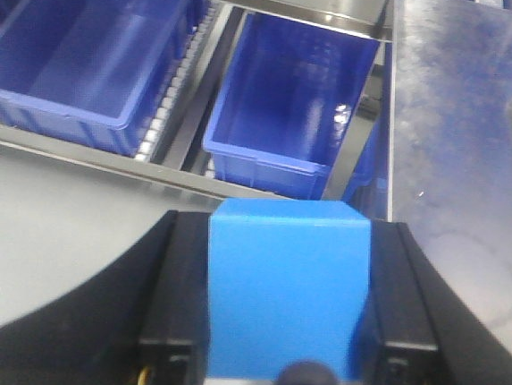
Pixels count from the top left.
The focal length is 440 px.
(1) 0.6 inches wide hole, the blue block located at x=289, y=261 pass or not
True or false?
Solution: False.
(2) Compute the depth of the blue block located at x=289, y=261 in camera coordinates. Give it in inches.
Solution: 3.8
